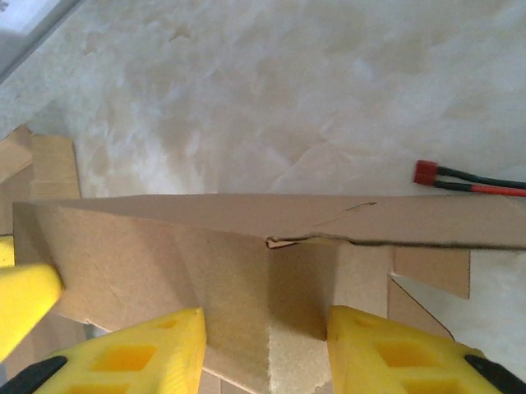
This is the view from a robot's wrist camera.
Which side of the image would the red plug move toward on its way to the paper box @ (37, 163), the left or the right? Format: JSON Answer: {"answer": "left"}
Tell me whether the paper box @ (37, 163) has to head closer to the camera or farther from the camera to reach the red plug. Format: JSON Answer: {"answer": "closer"}
